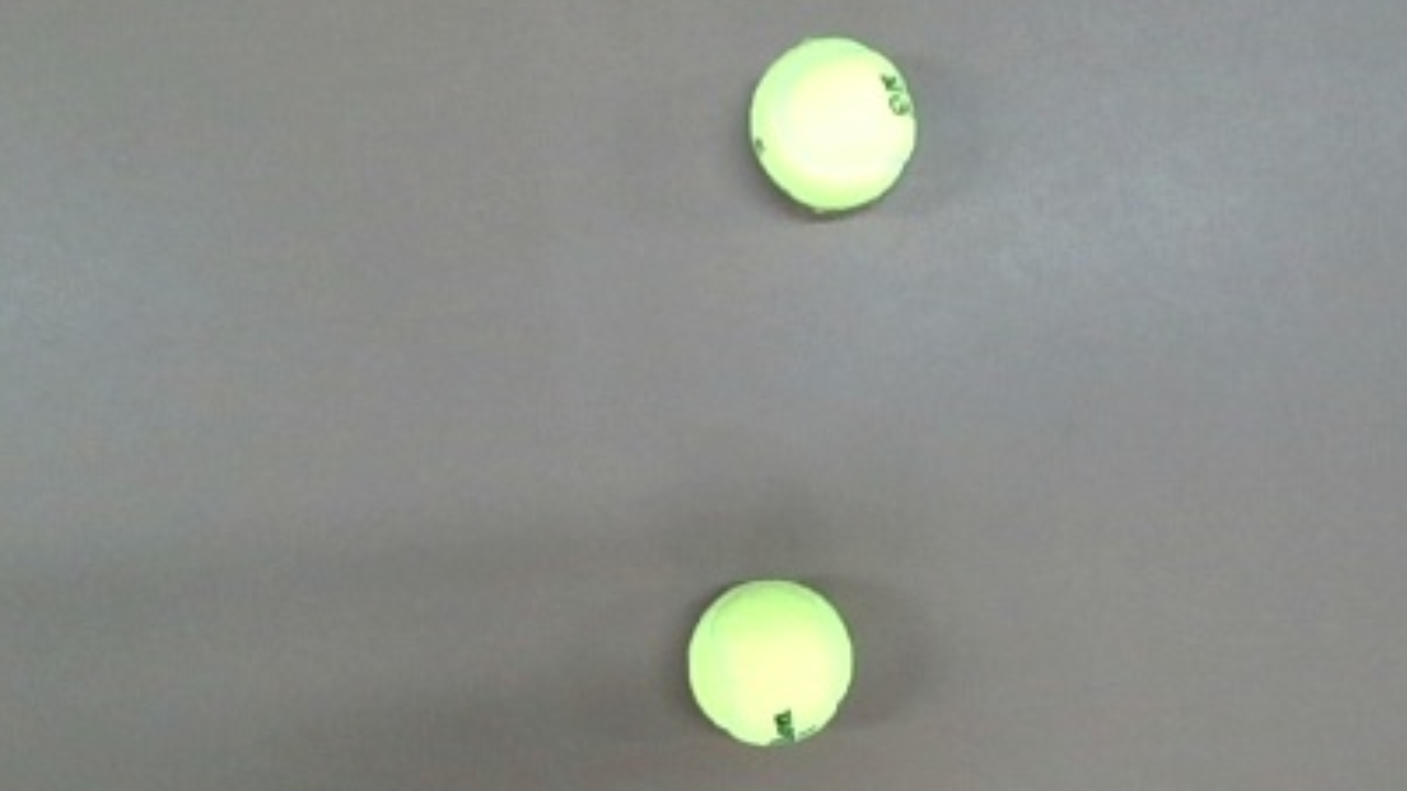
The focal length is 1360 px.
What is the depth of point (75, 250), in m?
0.59
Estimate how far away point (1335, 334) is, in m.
0.59
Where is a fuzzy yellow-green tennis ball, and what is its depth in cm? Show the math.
Position in the image: (771, 645)
Edges: (691, 663), (852, 663)
Size in the image = 852 - 691 = 161 px
True size ≈ 6.5 cm
Depth = focal length × true size / size in the image = 1360 × 6.5 / 161 = 54.9 cm
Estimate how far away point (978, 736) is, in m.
0.60
